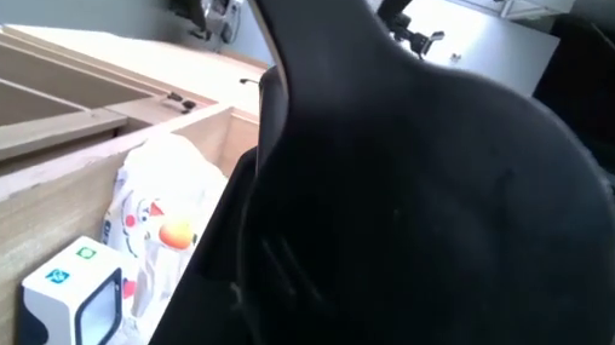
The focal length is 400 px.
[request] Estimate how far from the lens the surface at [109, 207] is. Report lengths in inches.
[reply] 18.8in
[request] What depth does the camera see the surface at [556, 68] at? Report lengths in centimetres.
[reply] 424.3cm
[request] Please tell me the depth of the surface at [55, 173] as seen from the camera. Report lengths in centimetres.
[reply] 36.4cm
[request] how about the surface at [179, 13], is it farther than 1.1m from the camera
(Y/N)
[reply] Y
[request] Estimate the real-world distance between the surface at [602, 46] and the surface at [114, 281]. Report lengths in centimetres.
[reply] 511.6cm
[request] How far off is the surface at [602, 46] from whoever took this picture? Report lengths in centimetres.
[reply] 413.1cm
